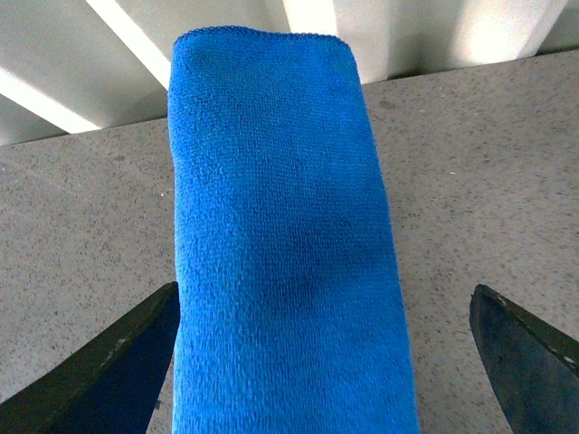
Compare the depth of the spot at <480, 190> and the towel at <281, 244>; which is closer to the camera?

the towel at <281, 244>

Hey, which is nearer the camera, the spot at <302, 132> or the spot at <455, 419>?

the spot at <302, 132>

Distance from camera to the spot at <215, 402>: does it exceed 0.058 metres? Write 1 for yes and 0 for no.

1

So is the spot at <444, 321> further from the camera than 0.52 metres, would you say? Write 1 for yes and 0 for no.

0

